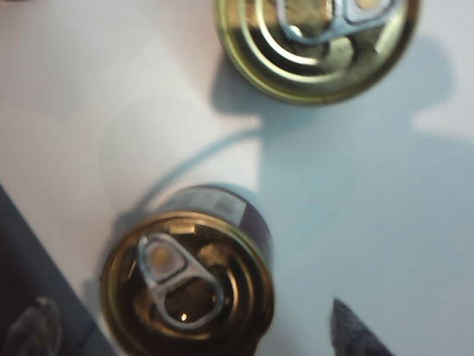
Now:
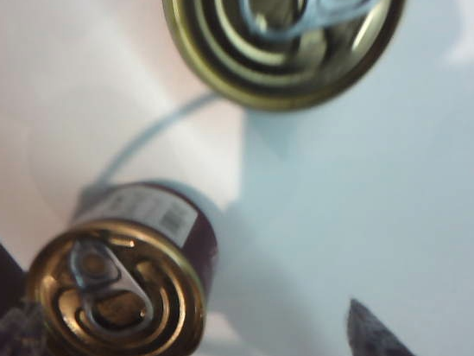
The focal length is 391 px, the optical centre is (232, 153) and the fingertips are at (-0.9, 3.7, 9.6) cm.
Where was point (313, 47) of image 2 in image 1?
[341, 52]
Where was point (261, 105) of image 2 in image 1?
[296, 101]
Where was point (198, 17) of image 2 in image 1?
[241, 26]
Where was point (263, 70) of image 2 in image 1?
[298, 71]
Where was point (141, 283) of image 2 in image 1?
[207, 268]
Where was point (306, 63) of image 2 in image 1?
[336, 65]
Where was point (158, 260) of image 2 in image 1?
[220, 241]
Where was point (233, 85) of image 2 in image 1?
[271, 84]
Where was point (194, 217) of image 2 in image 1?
[243, 205]
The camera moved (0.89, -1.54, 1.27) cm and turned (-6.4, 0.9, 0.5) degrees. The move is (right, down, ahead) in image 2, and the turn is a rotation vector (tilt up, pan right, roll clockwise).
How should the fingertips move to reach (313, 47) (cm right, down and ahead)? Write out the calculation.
Same point in image 1: (341, 52)
Lens distortion: small
Without the rotation = (341, 52) rotated by (6.4, -0.9, -0.5) degrees = (337, 3)
Parallax in y = 3 − 47 = -44 px
Pixels from centre = 3 − 153 = -150 px
Depth = (focal length × move down − pixels from centre × move ahead) / parallax = (391 × (-1.54) − (-150) × 1.27) / (-44) = (-602.14 − (-190.5)) / (-44) = -411.64 / (-44) = 9.4 cm
Right of the camera = (x − centre x) × depth / focal length = (313 − 232) × 9.4 / 391 = 1.9 cm
Down from the camera = (y − centre y) × depth / focal length = (47 − 153) × 9.4 / 391 = -2.5 cm
Offset = (right, down, depth) − fingertips = (1.9, -2.5, 9.4) − (-0.9, 3.7, 9.6) = (2.8, -6.2, -0.2) cm
Between the fingers? no
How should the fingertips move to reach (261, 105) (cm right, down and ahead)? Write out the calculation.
Same point in image 1: (296, 101)
Lens distortion: small
Without the rotation = (296, 101) rotated by (6.4, -0.9, -0.5) degrees = (290, 55)
Parallax in y = 55 − 105 = -50 px
Pixels from centre = 55 − 153 = -98 px
Depth = (focal length × move down − pixels from centre × move ahead) / parallax = (391 × (-1.54) − (-98) × 1.27) / (-50) = (-602.14 − (-124.46)) / (-50) = -477.68 / (-50) = 9.6 cm
Right of the camera = (x − centre x) × depth / focal length = (261 − 232) × 9.6 / 391 = 0.7 cm
Down from the camera = (y − centre y) × depth / focal length = (105 − 153) × 9.6 / 391 = -1.2 cm
Offset = (right, down, depth) − fingertips = (0.7, -1.2, 9.6) − (-0.9, 3.7, 9.6) = (1.6, -4.9, 0.0) cm
Between the fingers? no
